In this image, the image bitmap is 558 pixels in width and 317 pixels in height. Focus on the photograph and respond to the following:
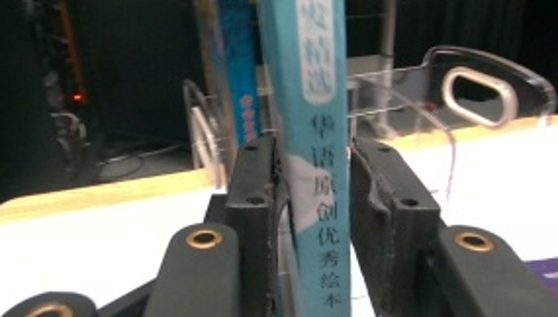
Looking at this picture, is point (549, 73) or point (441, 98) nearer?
point (441, 98)

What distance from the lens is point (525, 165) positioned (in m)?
0.490

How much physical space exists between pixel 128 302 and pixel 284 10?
0.051 m

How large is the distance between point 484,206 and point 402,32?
2042mm

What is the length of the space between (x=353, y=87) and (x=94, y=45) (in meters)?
1.723

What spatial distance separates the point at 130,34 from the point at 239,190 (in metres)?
1.803

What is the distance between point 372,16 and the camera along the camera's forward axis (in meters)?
2.015

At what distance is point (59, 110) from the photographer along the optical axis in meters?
1.720

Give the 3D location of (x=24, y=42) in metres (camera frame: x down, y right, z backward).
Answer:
(-0.353, -0.771, -1.262)

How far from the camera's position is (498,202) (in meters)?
0.426

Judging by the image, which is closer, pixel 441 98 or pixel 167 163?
pixel 441 98

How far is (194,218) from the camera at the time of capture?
0.419 meters

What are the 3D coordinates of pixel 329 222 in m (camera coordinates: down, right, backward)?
(0.012, 0.009, -0.079)

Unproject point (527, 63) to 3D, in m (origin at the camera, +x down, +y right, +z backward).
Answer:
(-0.319, 0.833, -1.422)

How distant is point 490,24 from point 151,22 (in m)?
1.894

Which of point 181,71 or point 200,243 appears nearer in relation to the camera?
point 200,243

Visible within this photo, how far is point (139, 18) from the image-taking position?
1.640m

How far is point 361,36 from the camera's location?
6.758 ft

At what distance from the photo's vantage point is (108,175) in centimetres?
183.9

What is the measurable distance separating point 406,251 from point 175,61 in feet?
5.495

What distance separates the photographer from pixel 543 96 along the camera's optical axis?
0.309 metres

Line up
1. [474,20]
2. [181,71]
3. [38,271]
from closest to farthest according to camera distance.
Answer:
1. [38,271]
2. [181,71]
3. [474,20]

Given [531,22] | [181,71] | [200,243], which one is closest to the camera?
[200,243]
